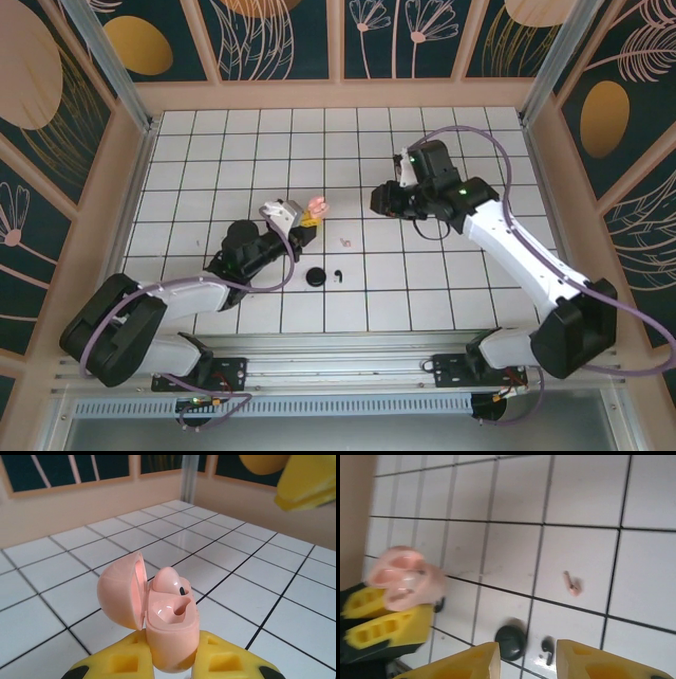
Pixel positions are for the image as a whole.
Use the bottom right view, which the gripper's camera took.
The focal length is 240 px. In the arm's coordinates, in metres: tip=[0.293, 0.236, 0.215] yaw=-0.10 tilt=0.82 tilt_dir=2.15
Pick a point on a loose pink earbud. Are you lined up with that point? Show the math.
Loose pink earbud: at (571, 583)
Going straight down, the gripper lands at: (629, 617)
Gap right in the image ≈ -0.062 m
Gap up in the image ≈ 0.040 m
Image right, in the arm's axes = (cos(yaw), sin(yaw)) = (cos(-0.10), sin(-0.10)) = (0.995, -0.100)
Image up, in the arm's axes = (-sin(yaw), cos(yaw)) = (0.100, 0.995)
Move = gap right × image right + gap up × image up = -0.062 × (0.995, -0.100) + 0.040 × (0.100, 0.995) = (-0.058, 0.046) m
New position = tip + move = (0.293, 0.236) + (-0.058, 0.046) = (0.235, 0.282) m
Distance to move = √((-0.058)² + 0.046²) = 0.074 m
Lined up (within 0.02 m)? 0.074 ≥ 0.02, so no
